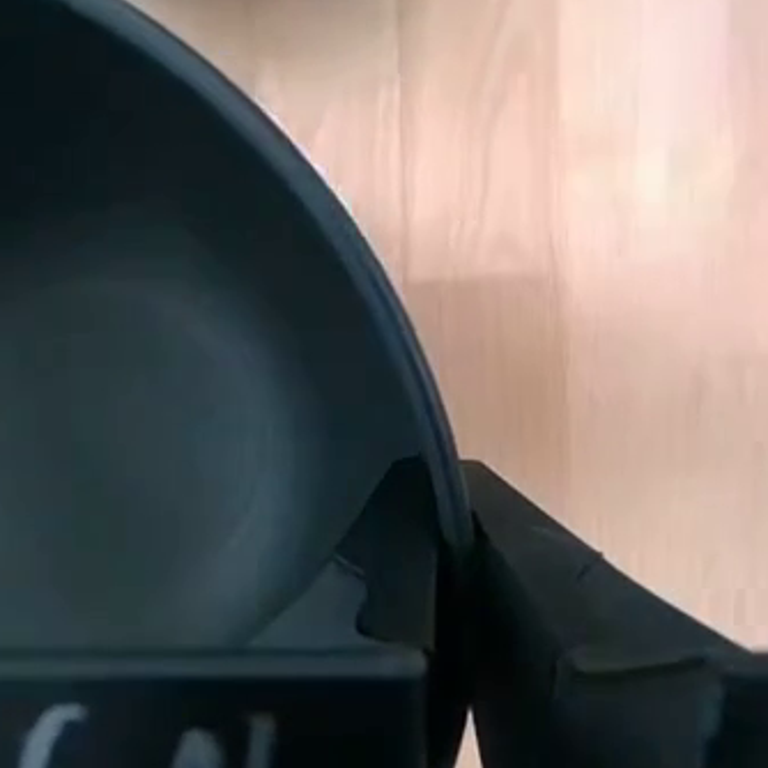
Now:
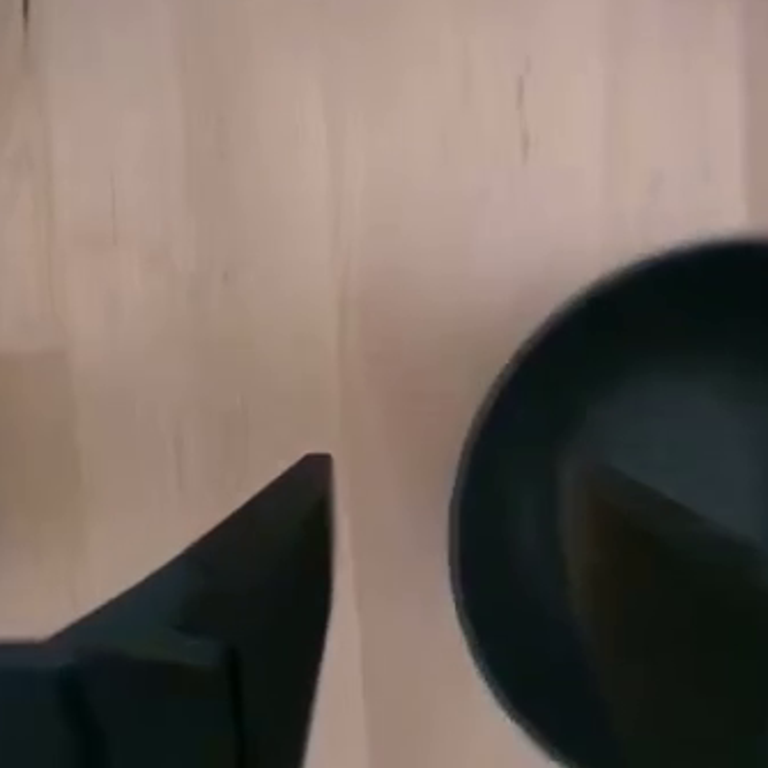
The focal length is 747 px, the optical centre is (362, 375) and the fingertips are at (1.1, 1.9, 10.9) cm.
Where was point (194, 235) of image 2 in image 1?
[737, 133]
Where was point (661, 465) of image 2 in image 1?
out of view
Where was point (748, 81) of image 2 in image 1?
out of view
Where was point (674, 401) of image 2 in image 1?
out of view
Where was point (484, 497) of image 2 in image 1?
out of view
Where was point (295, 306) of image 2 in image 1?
out of view
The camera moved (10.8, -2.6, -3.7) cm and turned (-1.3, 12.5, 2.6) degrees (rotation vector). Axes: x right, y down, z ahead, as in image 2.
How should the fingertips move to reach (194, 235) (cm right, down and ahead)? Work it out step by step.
In image 1: (737, 133)
Lens distortion: small
Without the rotation = (737, 133) rotated by (1.3, -12.5, -2.6) degrees = (542, 122)
Shift in x = 542 - 194 = 348 px
Pixels from centre = 542 - 362 = 180 px
Depth = (focal length * move right - pixels from centre * move ahead) / shift = (747 * 10.8 - 180 * (-3.7)) / 348 = (8067.6 - (-666)) / 348 = 8733.6 / 348 = 25.1 cm
Right of the camera = (x - centre x) * depth / focal length = (194 - 362) * 25.1 / 747 = -5.6 cm
Down from the camera = (y - centre y) * depth / focal length = (235 - 375) * 25.1 / 747 = -4.7 cm
Offset = (right, down, depth) - fingertips = (-5.6, -4.7, 25.1) - (1.1, 1.9, 10.9) = (-6.7, -6.6, 14.2) cm
Between the fingers? no
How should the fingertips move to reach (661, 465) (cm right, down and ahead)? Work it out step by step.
In image 1: out of view, so can't triangulate
Depth by eye: about 24.7 cm
Right of the camera = (x - centre x) * depth / focal length = (661 - 362) * 24.7 / 747 = 9.9 cm
Down from the camera = (y - centre y) * depth / focal length = (465 - 375) * 24.7 / 747 = 3.0 cm
Offset = (right, down, depth) - fingertips = (9.9, 3.0, 24.7) - (1.1, 1.9, 10.9) = (8.8, 1.1, 13.8) cm
Between the fingers? no
